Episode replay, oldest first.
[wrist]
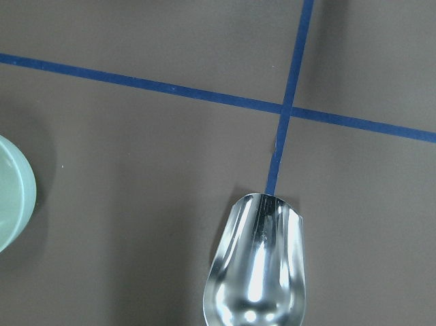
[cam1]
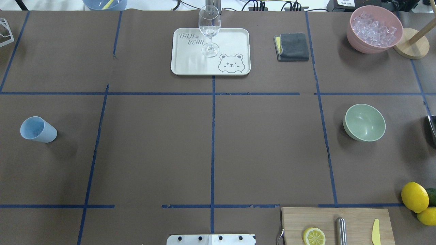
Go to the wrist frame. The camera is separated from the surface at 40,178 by 33.6 cm.
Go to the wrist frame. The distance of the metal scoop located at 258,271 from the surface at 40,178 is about 24.7 cm.
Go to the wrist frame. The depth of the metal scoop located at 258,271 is 30.7 cm.
